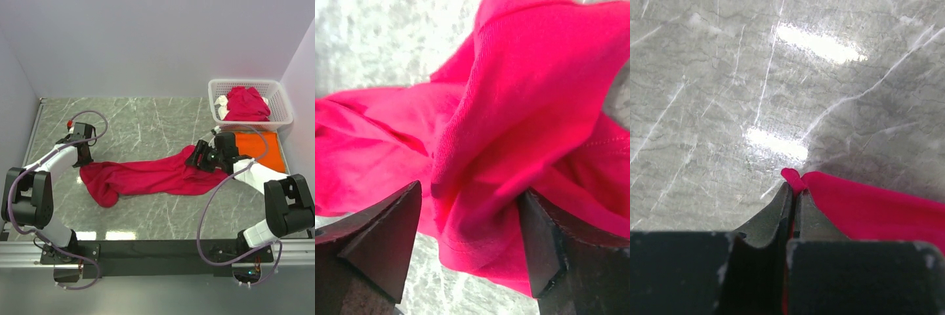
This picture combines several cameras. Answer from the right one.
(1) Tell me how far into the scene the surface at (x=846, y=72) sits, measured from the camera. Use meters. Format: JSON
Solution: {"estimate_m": 0.164}
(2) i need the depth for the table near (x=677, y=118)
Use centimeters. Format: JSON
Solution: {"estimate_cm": 20.2}
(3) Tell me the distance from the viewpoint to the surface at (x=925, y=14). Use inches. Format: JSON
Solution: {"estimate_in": 5.7}
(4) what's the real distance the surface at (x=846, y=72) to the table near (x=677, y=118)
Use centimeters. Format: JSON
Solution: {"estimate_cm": 13.1}
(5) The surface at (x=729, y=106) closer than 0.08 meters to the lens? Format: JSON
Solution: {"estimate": false}
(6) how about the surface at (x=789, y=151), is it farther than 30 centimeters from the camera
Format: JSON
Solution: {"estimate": false}
